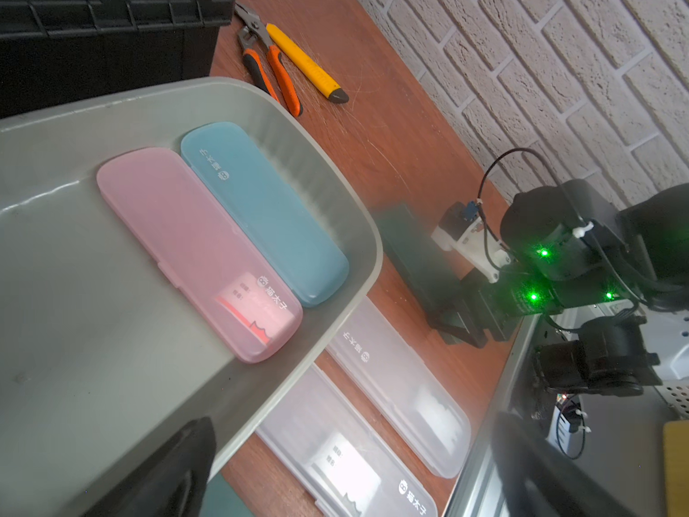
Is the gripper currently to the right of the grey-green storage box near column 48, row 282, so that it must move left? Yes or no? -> yes
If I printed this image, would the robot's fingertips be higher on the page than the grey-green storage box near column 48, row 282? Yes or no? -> no
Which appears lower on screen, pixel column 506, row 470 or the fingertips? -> pixel column 506, row 470
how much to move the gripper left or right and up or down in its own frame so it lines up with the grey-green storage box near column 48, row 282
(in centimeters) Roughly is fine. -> left 23 cm, then down 3 cm
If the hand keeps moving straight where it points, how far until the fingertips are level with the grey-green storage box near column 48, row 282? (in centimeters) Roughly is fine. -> 13 cm
